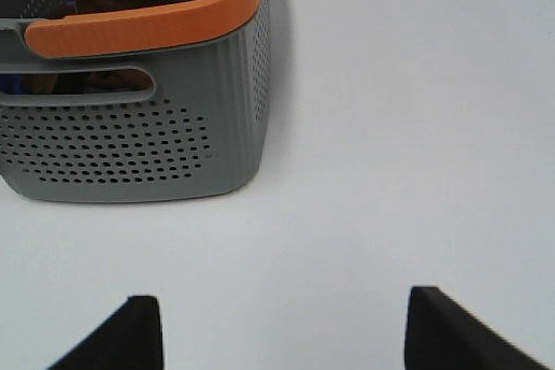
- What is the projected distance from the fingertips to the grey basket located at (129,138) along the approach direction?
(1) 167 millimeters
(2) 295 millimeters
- 2
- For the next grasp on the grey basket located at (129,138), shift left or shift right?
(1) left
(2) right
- 1
